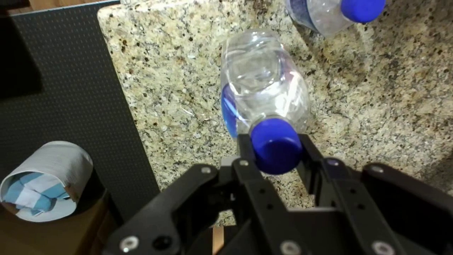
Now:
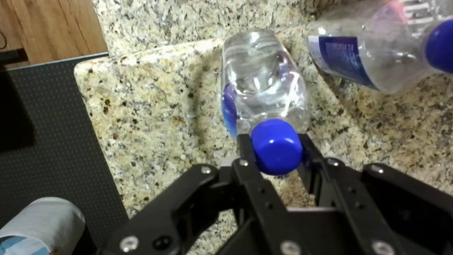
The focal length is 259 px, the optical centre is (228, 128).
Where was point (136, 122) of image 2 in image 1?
[147, 60]
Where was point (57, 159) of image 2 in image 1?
[64, 106]
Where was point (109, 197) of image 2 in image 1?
[114, 143]
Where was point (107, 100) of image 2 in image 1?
[124, 41]
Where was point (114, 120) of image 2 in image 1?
[129, 57]
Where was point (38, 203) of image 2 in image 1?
[50, 146]
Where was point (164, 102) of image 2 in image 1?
[170, 44]
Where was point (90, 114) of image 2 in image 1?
[111, 52]
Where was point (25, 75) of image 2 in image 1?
[29, 22]
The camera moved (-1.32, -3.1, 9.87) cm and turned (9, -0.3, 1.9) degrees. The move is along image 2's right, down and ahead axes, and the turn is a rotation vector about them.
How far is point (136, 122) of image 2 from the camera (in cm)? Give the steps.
Same point in image 1: (147, 60)
Lens distortion: small
Without the rotation = (147, 60) rotated by (-9, 0.3, -1.9) degrees = (149, 105)
Shift in y = 105 − 122 = -17 px
Pixels from centre = 105 − 128 = -23 px
Depth = (focal length × move down − pixels from centre × move ahead) / shift = (259 × (-3.1) − (-23) × 9.87) / (-17) = (-802.9 − (-227.01)) / (-17) = -575.89 / (-17) = 33.9 cm
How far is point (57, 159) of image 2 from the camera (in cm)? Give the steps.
Same point in image 1: (64, 106)
Lens distortion: small
Without the rotation = (64, 106) rotated by (-9, 0.3, -1.9) degrees = (66, 152)
Shift in x = 66 − 57 = 9 px, too small to triangulate
Depth by eye ≈ 142.8 cm
